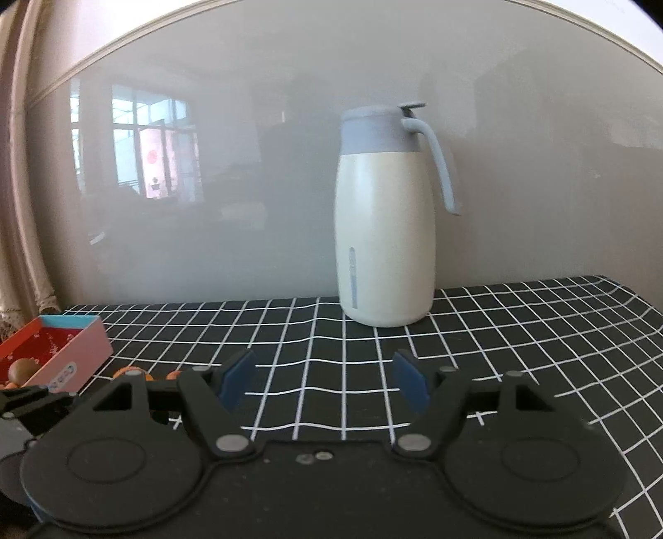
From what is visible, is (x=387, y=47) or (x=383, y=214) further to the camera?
(x=387, y=47)

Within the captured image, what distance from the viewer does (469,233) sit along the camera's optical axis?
43.9 centimetres

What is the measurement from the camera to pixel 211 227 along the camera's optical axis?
46.8 cm

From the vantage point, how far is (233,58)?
1.227 feet

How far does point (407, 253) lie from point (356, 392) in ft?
0.527

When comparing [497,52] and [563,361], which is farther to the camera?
[497,52]

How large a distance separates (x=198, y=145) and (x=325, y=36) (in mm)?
262

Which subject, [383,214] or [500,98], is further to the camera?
[500,98]

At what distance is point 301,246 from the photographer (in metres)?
0.467

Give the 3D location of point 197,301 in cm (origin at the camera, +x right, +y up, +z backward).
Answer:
(-22.4, -3.3, -51.1)

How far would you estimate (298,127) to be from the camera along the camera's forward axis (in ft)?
1.341

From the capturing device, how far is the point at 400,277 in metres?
0.343

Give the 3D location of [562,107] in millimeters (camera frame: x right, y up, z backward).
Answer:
(406, 300, -347)

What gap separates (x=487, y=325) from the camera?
0.346m

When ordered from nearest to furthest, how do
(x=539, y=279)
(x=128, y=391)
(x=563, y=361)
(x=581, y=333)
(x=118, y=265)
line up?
1. (x=128, y=391)
2. (x=563, y=361)
3. (x=581, y=333)
4. (x=539, y=279)
5. (x=118, y=265)

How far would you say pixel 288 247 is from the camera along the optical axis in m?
0.469

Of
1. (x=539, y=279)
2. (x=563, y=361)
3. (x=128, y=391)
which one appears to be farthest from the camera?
(x=539, y=279)

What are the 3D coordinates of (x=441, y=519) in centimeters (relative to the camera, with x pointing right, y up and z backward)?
(1.8, -3.7, -3.6)

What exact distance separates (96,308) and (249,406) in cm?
44.9

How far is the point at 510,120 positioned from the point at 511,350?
35.0 cm

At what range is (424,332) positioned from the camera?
1.156 ft

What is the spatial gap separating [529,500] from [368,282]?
1.049 ft

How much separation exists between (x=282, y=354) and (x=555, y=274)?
19.10 inches
